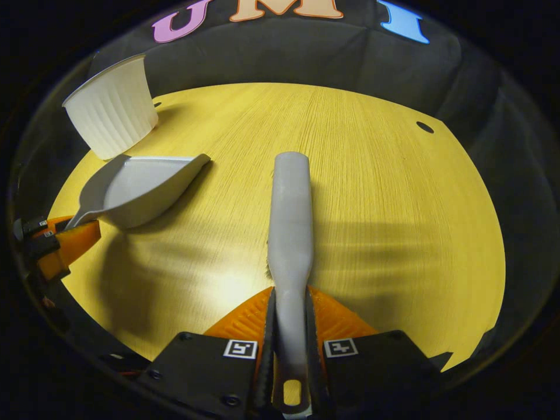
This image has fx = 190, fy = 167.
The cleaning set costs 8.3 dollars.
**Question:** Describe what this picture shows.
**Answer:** A gripper with orange fingers holds a grey-handled tool over a wood-grain table, while another gripper at the left holds a grey dustpan near a white ribbed bin.

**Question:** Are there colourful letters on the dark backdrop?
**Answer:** Yes, there are.

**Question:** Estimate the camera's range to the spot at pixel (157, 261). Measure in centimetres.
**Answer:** Around 16.1 cm.

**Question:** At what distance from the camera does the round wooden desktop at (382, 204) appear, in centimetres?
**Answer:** Around 19.0 cm.

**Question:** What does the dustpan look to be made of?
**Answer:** Grey plastic

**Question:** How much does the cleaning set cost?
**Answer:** 8.3 dollars

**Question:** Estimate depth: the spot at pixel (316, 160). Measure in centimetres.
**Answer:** Around 22.2 cm.

